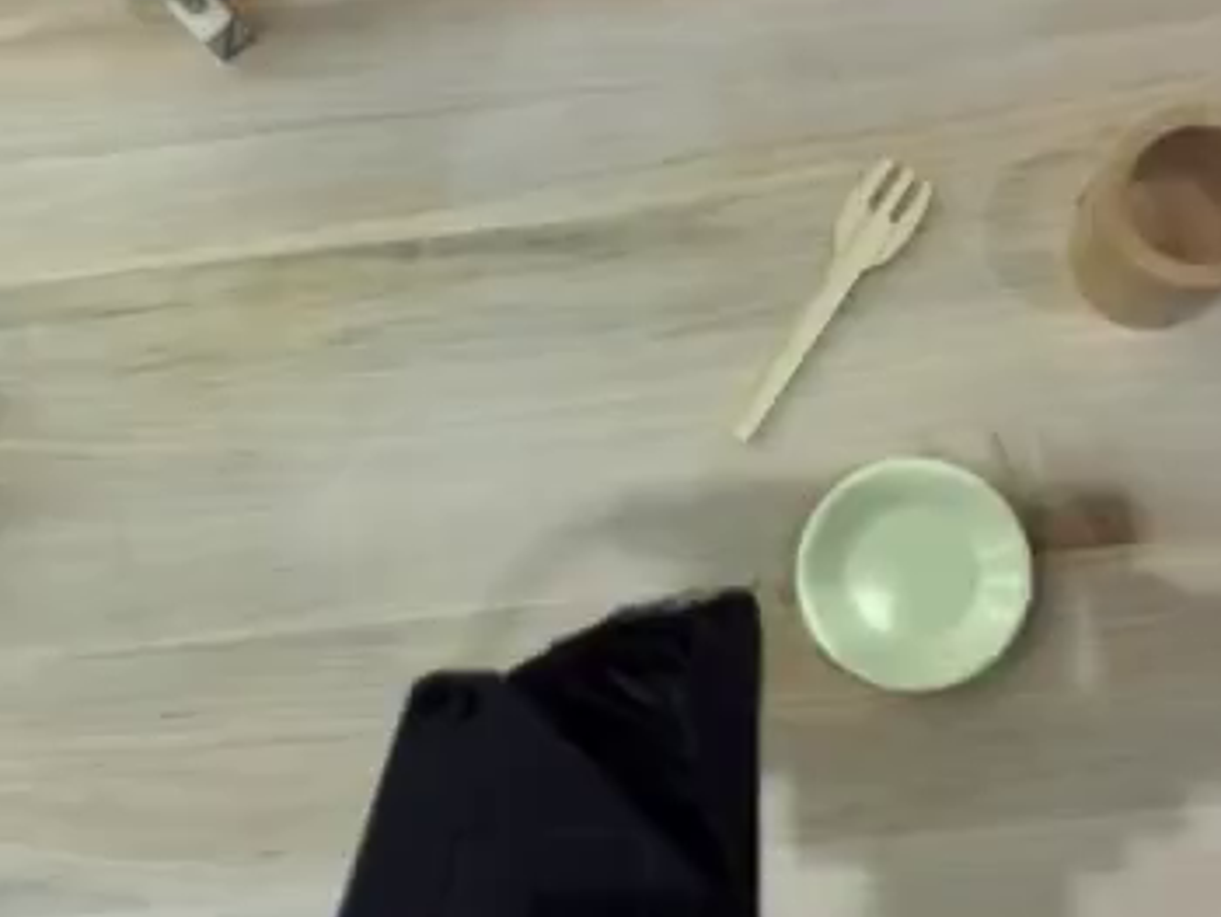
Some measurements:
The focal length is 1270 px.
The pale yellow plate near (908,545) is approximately 79 mm in width.
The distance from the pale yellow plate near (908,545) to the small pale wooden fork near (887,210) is 118 mm.
